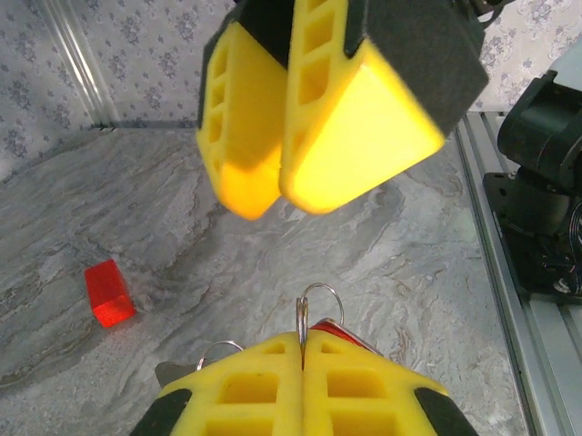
forward gap from fingertips along the tool axis to the red block (centimeters)	19.6
the red block L/R of the gripper	left
